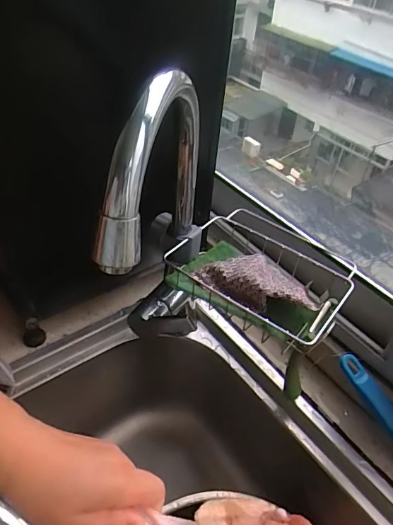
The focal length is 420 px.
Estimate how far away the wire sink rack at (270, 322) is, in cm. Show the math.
Edges: (173, 247), (330, 331)
Physical size ≈ 19.5 cm
Size in the image = √((330 − 173)² + (331 − 247)²) = 178 px
Depth = focal length × physical size / size in the image = 420 × 19.5 / 178 = 46.0 cm
